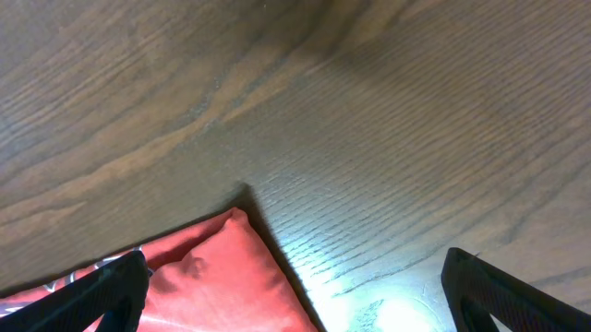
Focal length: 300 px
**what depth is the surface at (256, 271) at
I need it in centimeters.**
23.5 centimeters

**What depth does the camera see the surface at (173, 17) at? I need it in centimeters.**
23.0 centimeters

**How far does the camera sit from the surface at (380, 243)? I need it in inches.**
9.0 inches

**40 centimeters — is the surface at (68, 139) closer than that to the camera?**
Yes

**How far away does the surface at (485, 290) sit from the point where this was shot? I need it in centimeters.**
7.2 centimeters

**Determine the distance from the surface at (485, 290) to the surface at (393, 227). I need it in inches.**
6.2 inches

